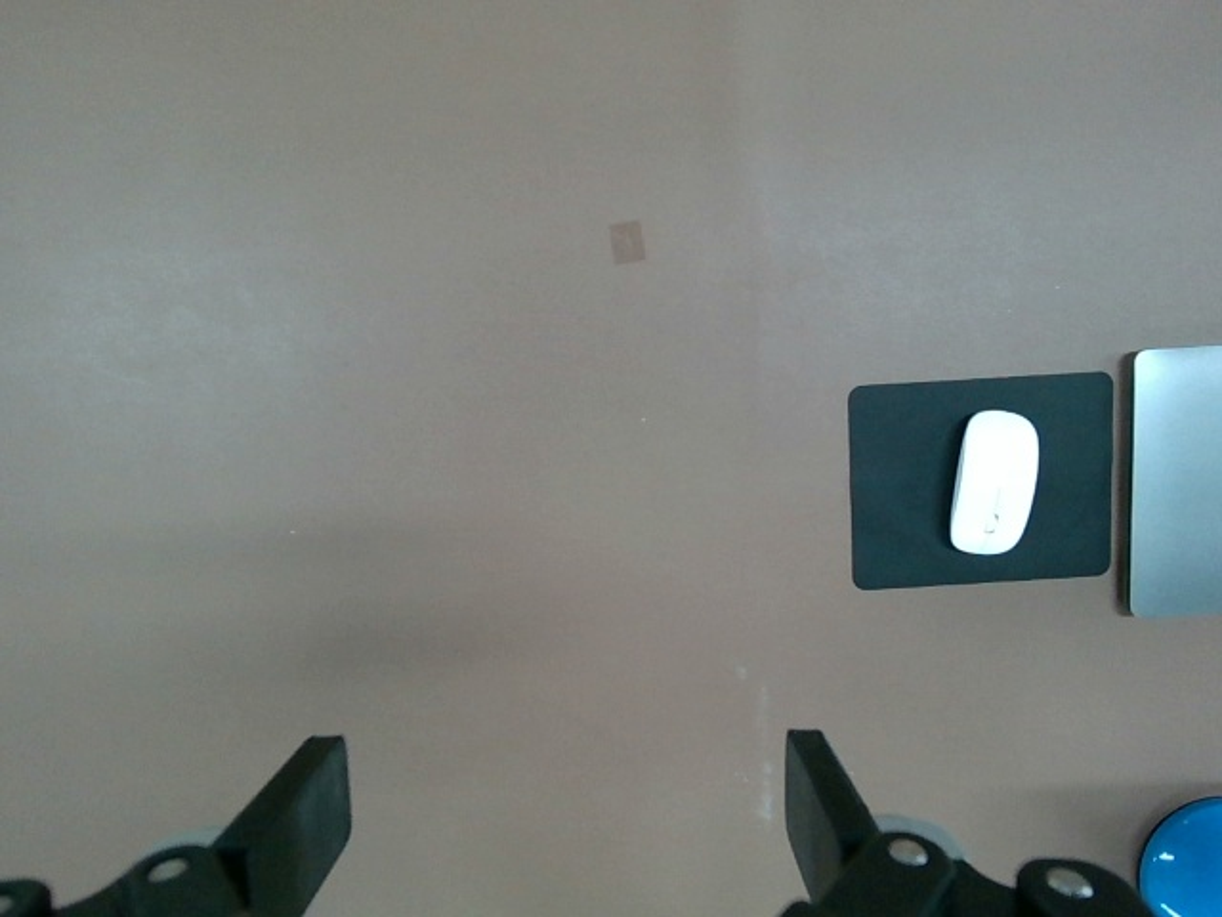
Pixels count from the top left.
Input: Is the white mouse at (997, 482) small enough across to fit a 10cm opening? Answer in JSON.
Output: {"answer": true}
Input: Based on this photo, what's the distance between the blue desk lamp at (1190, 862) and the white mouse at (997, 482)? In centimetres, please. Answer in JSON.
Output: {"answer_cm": 36.5}
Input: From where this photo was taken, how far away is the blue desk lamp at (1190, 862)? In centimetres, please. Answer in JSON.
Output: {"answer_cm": 60.6}
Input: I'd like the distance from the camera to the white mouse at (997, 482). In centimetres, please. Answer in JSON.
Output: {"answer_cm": 56.1}
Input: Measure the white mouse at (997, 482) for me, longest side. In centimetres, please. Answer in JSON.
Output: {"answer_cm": 11.2}
